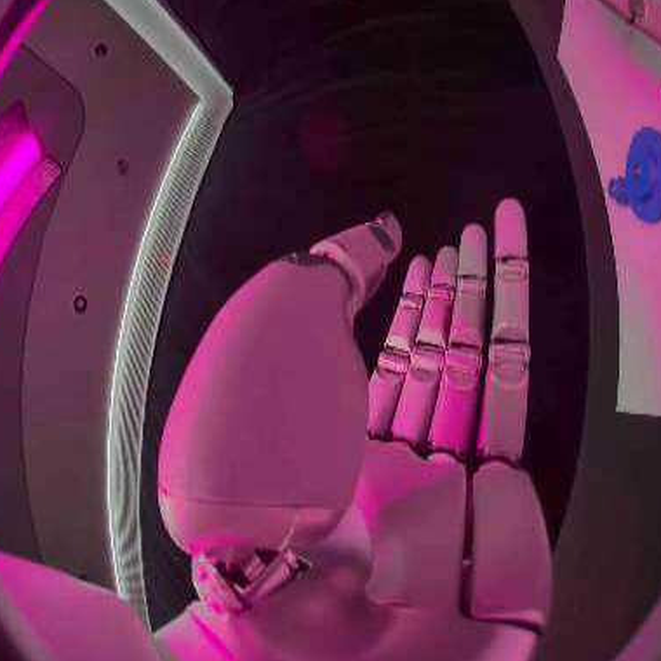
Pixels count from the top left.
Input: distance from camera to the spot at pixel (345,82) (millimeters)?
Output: Estimated at 798 mm.
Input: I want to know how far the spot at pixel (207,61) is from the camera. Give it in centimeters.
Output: 98.6 cm.
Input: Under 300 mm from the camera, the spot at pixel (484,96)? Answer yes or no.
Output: no
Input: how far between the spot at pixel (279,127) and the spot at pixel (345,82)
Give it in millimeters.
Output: Roughly 345 mm.
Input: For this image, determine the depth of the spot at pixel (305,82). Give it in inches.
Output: Estimated at 36.1 in.
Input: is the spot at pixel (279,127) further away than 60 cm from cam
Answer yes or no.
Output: yes
